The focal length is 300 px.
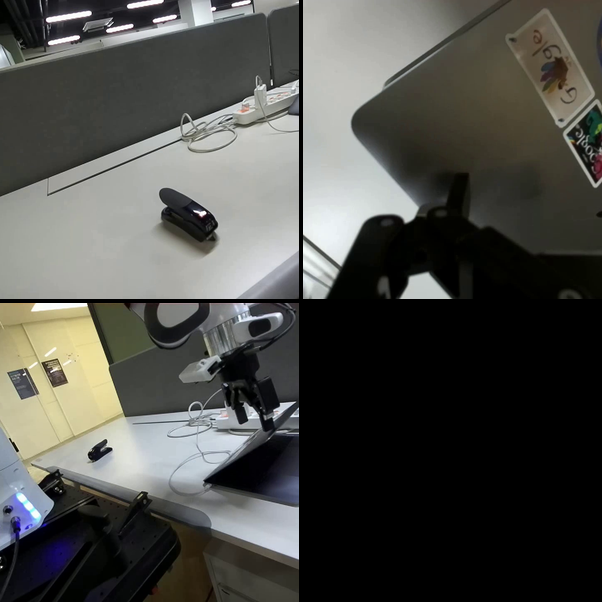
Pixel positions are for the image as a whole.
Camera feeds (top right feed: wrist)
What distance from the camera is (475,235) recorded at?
93 mm

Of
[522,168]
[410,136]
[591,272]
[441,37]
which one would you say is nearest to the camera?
[591,272]

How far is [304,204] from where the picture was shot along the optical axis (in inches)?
14.08

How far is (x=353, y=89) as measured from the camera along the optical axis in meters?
0.284

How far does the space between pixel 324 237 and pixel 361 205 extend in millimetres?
72

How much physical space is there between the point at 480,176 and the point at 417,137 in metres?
0.039

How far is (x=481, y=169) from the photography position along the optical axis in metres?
0.162

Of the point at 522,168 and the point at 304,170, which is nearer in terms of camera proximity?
the point at 522,168

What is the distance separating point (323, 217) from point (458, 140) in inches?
10.49

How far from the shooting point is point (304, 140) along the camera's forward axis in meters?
0.318

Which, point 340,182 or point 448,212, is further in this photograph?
point 340,182

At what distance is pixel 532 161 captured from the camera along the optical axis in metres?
0.171

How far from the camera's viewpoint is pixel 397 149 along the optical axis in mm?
148

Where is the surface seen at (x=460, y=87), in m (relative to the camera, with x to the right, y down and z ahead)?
(0.004, -0.031, 0.152)

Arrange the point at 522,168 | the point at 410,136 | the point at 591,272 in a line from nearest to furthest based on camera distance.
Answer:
the point at 591,272, the point at 410,136, the point at 522,168

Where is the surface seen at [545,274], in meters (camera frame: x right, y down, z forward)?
(0.023, 0.031, 0.073)

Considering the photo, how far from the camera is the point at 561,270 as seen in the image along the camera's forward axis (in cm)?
8.4

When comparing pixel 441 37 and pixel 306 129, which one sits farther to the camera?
pixel 306 129

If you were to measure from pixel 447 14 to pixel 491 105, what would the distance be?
0.122 m

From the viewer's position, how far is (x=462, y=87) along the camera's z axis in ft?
0.500

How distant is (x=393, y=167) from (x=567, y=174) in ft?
0.339

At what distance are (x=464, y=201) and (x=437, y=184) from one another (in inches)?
1.12

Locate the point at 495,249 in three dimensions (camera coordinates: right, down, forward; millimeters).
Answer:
(13, 29, 87)
